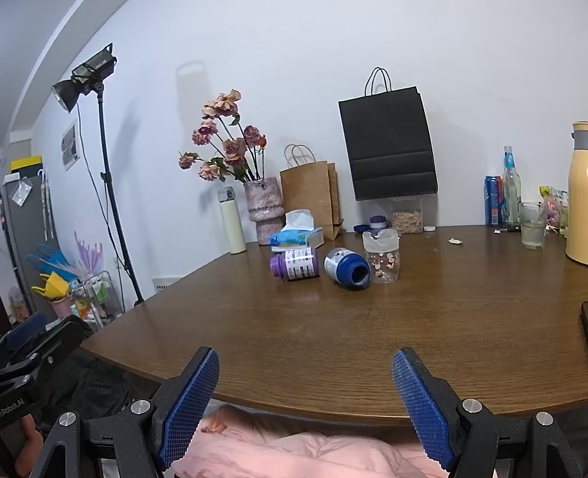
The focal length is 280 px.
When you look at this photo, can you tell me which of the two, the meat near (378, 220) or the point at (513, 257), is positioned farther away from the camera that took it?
no meat visible
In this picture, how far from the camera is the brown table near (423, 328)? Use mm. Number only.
328
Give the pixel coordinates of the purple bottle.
(293, 263)
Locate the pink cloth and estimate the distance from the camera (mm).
(332, 470), 194 millimeters
